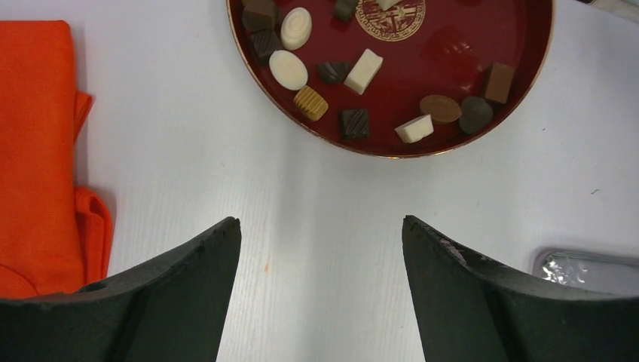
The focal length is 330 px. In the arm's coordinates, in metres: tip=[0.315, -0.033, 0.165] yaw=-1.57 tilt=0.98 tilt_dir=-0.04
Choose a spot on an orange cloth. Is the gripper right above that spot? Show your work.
Orange cloth: at (56, 225)
Going straight down, the gripper lands at: (311, 217)
Offset right in the image ~ -0.211 m
Offset up in the image ~ -0.006 m
Image right, in the arm's axes = (cos(yaw), sin(yaw)) = (cos(-1.57), sin(-1.57)) = (0.001, -1.000)
Image up, in the arm's axes = (-sin(yaw), cos(yaw)) = (1.000, 0.001)
Move = offset right * image right + offset up * image up = -0.211 * (0.001, -1.000) + (-0.006) * (1.000, 0.001) = (-0.006, 0.211) m
Goal = tip + move = (0.315, -0.033) + (-0.006, 0.211) = (0.309, 0.178) m
Length of the move = sqrt((-0.006)**2 + 0.211**2) = 0.211 m
Lined up (within 0.02 m)? 0.211 >= 0.02, so no
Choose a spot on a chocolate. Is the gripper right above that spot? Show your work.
Chocolate: at (353, 117)
Going straight down, the gripper lands at: (311, 217)
Offset right in the image ~ 0.037 m
Offset up in the image ~ 0.089 m
Image right, in the arm's axes = (cos(yaw), sin(yaw)) = (cos(-1.57), sin(-1.57)) = (0.001, -1.000)
Image up, in the arm's axes = (-sin(yaw), cos(yaw)) = (1.000, 0.001)
Move = offset right * image right + offset up * image up = 0.037 * (0.001, -1.000) + 0.089 * (1.000, 0.001) = (0.089, -0.037) m
Goal = tip + move = (0.315, -0.033) + (0.089, -0.037) = (0.404, -0.070) m
Length of the move = sqrt(0.089**2 + (-0.037)**2) = 0.096 m
Lined up (within 0.02 m)? 0.096 >= 0.02, so no
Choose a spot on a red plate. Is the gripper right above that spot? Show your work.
Red plate: at (440, 39)
Going straight down, the gripper lands at: (311, 217)
Offset right in the image ~ 0.125 m
Offset up in the image ~ 0.172 m
Image right, in the arm's axes = (cos(yaw), sin(yaw)) = (cos(-1.57), sin(-1.57)) = (0.001, -1.000)
Image up, in the arm's axes = (-sin(yaw), cos(yaw)) = (1.000, 0.001)
Move = offset right * image right + offset up * image up = 0.125 * (0.001, -1.000) + 0.172 * (1.000, 0.001) = (0.172, -0.125) m
Goal = tip + move = (0.315, -0.033) + (0.172, -0.125) = (0.487, -0.158) m
Length of the move = sqrt(0.172**2 + (-0.125)**2) = 0.213 m
Lined up (within 0.02 m)? 0.213 >= 0.02, so no
